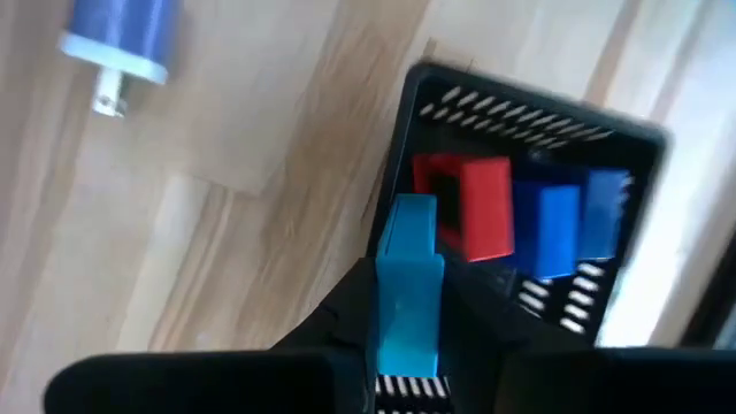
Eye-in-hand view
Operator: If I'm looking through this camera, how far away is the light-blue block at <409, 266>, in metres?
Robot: 0.088 m
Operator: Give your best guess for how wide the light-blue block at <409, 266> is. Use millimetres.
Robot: 15 mm
